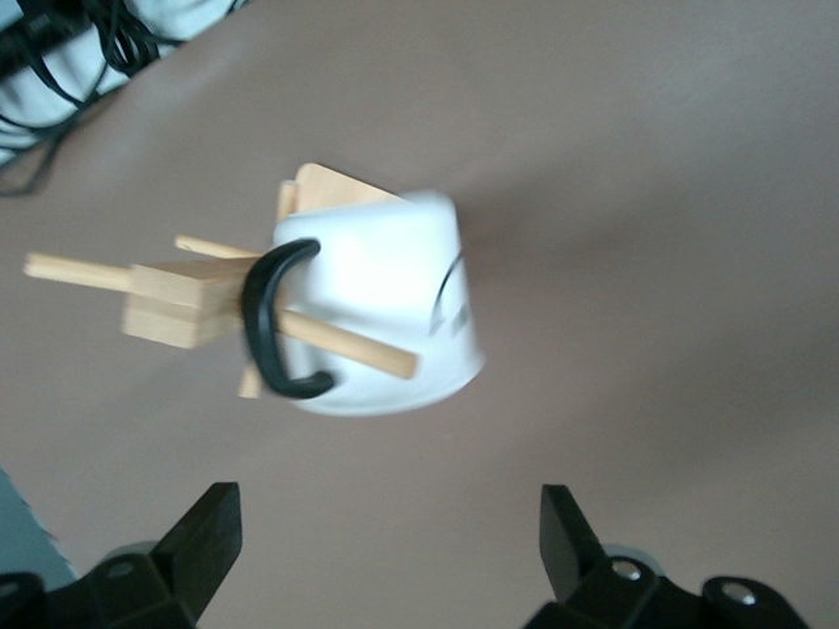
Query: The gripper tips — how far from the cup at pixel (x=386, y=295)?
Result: approx. 9.2 centimetres
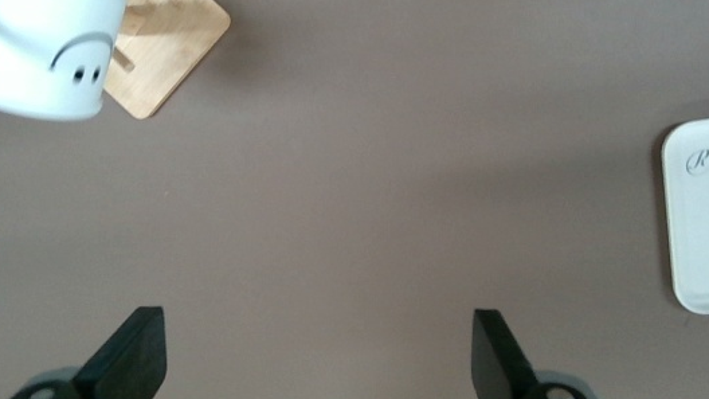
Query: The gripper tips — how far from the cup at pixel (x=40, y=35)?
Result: approx. 26.0 centimetres
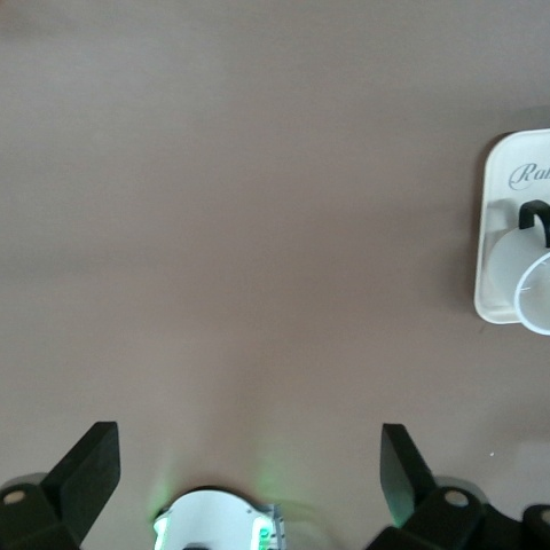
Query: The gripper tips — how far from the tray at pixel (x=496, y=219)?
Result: approx. 42.7 centimetres
